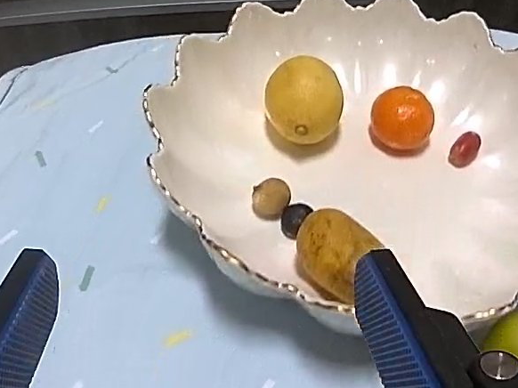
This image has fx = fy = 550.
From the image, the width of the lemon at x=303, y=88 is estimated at 51 millimetres.
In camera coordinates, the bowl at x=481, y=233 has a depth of 304 millimetres.
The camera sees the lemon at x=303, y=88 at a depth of 344 millimetres.
